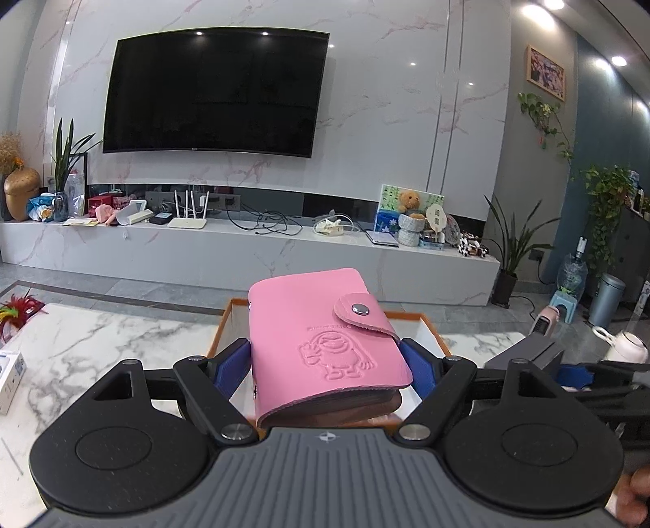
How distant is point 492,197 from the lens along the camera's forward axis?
1471mm

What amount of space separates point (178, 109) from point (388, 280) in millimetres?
1332

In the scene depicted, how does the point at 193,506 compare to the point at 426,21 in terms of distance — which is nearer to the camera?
the point at 193,506

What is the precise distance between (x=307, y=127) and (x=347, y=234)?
56.4 centimetres

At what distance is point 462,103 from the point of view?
4.210ft

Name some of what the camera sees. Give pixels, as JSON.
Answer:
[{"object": "pink card holder", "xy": [325, 345]}]

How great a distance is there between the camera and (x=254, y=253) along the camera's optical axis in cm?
136.2

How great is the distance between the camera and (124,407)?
0.060 m

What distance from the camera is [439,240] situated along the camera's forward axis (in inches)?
57.15

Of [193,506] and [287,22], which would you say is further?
[287,22]

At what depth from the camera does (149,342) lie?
1.409ft

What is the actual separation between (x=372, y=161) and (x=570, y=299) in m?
1.306

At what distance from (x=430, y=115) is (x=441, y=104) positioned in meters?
0.087

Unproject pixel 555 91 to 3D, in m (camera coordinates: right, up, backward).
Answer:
(1.407, 1.131, -1.214)

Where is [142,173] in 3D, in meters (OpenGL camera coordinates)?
(-1.032, 0.560, -1.401)

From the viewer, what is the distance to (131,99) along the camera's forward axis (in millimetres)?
1119

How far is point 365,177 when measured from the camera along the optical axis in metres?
1.448

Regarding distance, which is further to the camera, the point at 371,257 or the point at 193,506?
the point at 371,257
